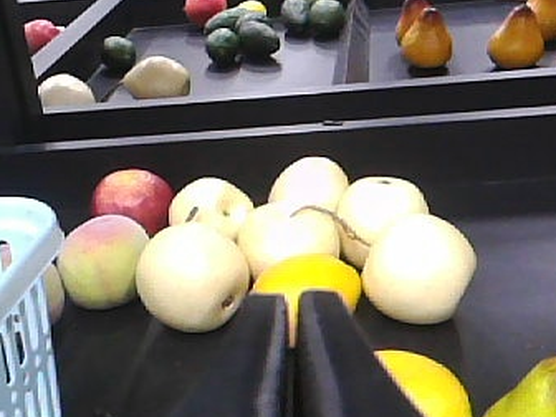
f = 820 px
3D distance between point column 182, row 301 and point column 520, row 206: 35.1 cm
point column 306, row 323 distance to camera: 10.7 cm
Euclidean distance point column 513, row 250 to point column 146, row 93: 56.9 cm
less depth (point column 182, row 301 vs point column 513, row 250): Point column 182, row 301
